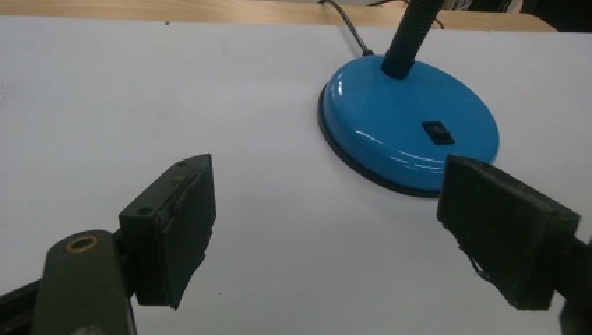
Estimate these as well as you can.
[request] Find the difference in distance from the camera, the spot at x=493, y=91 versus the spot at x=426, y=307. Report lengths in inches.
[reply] 5.8 in
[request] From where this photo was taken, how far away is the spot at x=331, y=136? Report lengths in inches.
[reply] 8.8 in
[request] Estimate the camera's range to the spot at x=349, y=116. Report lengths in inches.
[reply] 8.5 in
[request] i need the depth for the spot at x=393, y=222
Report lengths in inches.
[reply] 7.6 in
